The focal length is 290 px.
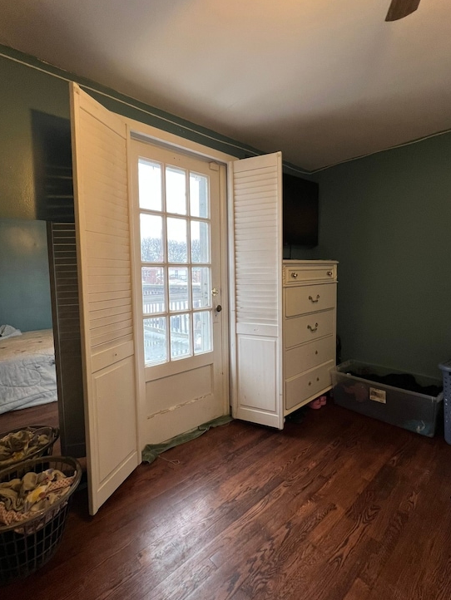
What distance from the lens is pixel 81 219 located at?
1344 millimetres

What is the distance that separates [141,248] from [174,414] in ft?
3.86

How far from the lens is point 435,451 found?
1881 mm

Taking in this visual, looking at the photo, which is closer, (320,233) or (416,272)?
(416,272)

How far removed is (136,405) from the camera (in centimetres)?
180

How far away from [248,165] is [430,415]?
2209 mm

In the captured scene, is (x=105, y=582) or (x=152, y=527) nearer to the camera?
(x=105, y=582)

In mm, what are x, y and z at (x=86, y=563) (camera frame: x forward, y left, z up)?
(1248, 570, -1081)

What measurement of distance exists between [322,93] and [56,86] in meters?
1.49

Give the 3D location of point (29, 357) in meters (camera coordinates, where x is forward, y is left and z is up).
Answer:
(1.64, 1.07, -0.31)

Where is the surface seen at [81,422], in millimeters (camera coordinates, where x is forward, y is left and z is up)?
(1764, 848, -720)

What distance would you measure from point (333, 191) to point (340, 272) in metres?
0.84

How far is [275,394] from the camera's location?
2.15m

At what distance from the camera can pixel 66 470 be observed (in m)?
1.52

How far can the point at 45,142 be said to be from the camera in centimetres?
150

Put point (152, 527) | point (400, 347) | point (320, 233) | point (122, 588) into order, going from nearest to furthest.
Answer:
point (122, 588) < point (152, 527) < point (400, 347) < point (320, 233)

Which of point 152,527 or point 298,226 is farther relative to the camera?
point 298,226

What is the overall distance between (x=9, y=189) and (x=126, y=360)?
104cm

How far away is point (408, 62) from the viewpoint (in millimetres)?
1437

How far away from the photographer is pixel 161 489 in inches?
65.0

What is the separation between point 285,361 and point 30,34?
229 cm

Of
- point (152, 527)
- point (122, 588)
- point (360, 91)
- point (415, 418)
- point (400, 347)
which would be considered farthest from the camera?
point (400, 347)

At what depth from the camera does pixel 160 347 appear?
6.57 ft
